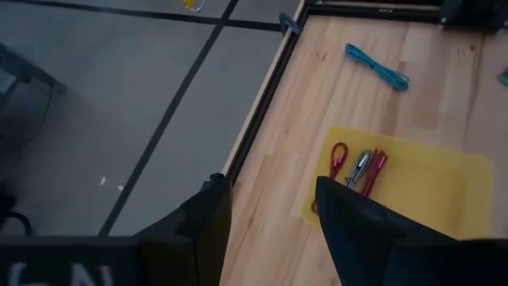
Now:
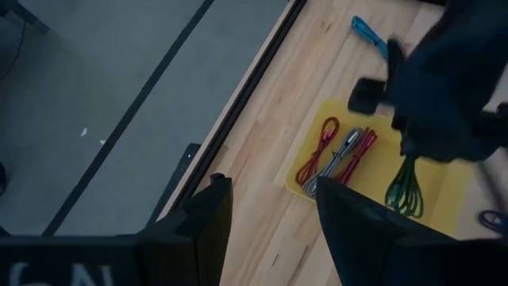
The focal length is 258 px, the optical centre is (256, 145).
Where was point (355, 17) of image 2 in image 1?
[347, 45]
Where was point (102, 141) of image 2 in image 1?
[121, 187]
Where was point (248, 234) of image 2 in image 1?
[271, 271]
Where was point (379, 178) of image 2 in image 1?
[396, 198]
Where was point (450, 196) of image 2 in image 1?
[475, 209]
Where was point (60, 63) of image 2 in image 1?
[78, 117]
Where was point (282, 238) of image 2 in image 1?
[307, 272]
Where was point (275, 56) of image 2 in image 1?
[277, 90]
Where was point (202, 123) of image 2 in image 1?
[214, 159]
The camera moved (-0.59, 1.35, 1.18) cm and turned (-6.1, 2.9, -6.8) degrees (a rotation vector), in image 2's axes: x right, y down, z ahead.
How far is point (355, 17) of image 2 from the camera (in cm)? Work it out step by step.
In image 1: (347, 45)
Lens distortion: small
Without the rotation = (347, 45) rotated by (6.1, -2.9, 6.8) degrees = (349, 25)
Parallax in y = 25 − 17 = 8 px, too small to triangulate
Depth ≈ 58.2 cm
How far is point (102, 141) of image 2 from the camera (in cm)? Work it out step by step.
In image 1: (121, 187)
Lens distortion: small
Without the rotation = (121, 187) rotated by (6.1, -2.9, 6.8) degrees = (103, 143)
Parallax in y = 143 − 141 = 2 px, too small to triangulate
Depth ≈ 172.3 cm
